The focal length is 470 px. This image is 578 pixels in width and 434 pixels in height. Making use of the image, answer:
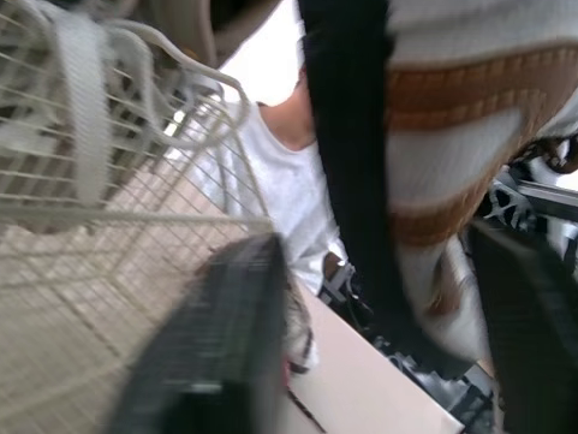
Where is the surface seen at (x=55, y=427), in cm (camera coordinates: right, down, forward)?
(-12.0, 10.9, 25.7)

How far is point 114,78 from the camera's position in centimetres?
18.7

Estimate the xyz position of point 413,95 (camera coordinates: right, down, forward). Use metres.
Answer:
(0.018, -0.017, 0.066)

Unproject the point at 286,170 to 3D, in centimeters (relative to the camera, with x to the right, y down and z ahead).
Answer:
(-0.3, -9.3, 95.0)

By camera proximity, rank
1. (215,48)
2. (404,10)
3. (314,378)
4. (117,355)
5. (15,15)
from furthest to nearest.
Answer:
1. (314,378)
2. (117,355)
3. (215,48)
4. (15,15)
5. (404,10)

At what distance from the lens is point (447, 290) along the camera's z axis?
0.337ft

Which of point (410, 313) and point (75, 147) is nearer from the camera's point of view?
point (410, 313)

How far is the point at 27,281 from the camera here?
13.30 inches

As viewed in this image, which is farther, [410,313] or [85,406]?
[85,406]

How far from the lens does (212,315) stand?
0.218 feet

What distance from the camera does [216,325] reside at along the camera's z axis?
0.213ft

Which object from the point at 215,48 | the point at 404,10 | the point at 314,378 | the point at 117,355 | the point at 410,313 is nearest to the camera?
the point at 404,10

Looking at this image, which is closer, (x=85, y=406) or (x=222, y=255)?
(x=222, y=255)

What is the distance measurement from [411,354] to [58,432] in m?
0.218

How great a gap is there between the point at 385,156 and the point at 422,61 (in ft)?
0.050

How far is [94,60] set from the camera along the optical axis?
16.7cm

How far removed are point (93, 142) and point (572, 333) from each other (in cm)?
16.2

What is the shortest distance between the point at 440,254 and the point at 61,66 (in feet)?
0.459

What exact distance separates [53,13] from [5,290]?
0.722 ft

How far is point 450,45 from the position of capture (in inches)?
2.47

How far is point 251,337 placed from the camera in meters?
0.063

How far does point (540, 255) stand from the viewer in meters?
0.071

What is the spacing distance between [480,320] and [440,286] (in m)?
0.020
